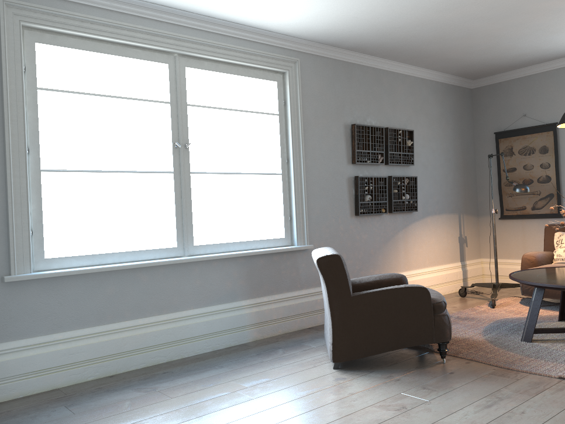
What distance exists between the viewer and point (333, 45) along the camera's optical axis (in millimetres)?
5156

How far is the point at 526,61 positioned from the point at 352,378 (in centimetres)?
466

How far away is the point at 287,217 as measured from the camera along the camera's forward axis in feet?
16.0

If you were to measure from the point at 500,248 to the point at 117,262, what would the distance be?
5.02 meters

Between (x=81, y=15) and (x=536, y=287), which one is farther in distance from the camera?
(x=536, y=287)

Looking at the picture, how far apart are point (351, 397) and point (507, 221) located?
4.55m

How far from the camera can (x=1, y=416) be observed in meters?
2.99

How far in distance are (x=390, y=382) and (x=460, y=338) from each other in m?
1.16

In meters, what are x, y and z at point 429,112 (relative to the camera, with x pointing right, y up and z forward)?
(1.80, 1.22, 6.35)

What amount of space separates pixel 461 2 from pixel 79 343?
393 centimetres

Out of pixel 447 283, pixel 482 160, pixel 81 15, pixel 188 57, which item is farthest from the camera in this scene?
pixel 482 160

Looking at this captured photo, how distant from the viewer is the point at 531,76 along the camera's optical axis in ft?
20.9

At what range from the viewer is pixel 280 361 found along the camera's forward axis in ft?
12.6

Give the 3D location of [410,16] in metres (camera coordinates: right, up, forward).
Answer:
(1.11, 1.70, 4.48)

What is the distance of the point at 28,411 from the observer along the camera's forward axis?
10.0 ft

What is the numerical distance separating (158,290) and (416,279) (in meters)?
3.21

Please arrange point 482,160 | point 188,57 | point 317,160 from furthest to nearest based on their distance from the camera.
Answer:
point 482,160 → point 317,160 → point 188,57

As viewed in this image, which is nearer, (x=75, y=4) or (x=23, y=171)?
(x=23, y=171)

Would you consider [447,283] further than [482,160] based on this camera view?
No

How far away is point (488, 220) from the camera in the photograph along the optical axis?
22.6 feet

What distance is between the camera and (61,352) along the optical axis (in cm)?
347

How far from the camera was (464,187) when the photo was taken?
6.80 meters

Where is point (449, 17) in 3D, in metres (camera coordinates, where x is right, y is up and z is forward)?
(1.47, 1.71, 4.56)
